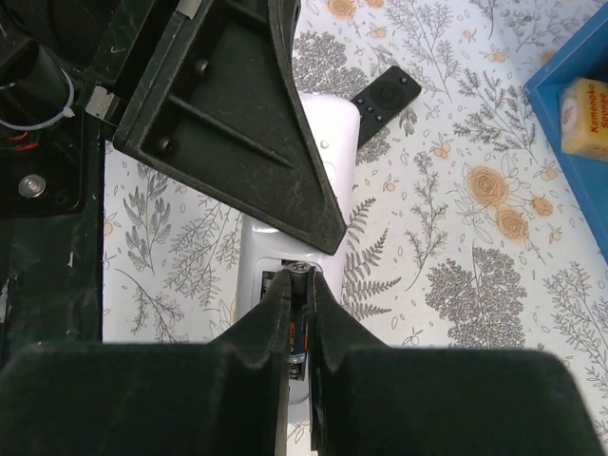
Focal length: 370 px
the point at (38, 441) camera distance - 29 millimetres
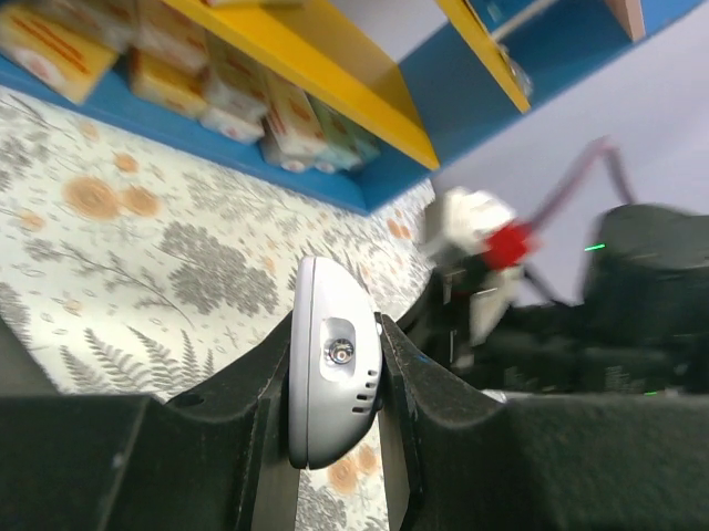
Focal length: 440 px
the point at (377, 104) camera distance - 516 millimetres
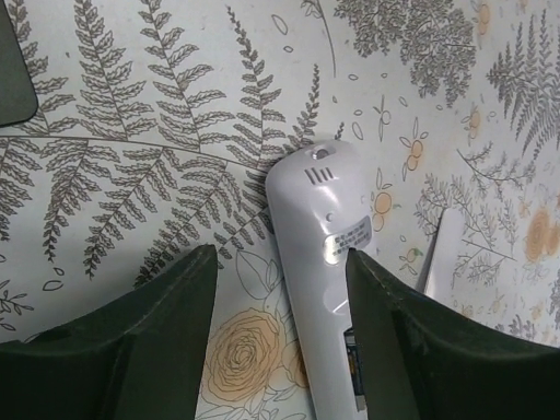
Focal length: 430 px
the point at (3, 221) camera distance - 113 millimetres
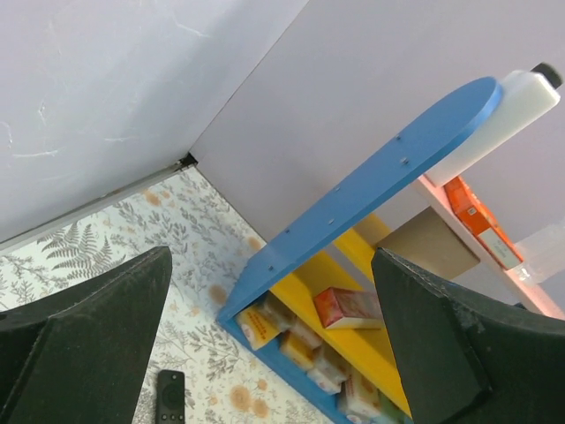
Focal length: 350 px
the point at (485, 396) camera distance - 72 millimetres
